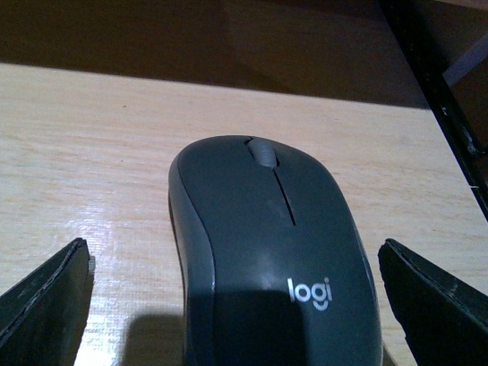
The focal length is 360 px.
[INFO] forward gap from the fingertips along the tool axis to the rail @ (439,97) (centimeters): 11
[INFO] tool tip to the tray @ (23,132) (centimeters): 9
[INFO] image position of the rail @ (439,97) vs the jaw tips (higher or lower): higher
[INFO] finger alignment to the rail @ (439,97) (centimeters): right by 12; up by 1
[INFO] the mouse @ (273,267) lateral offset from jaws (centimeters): right by 1
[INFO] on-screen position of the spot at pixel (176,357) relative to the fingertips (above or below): below
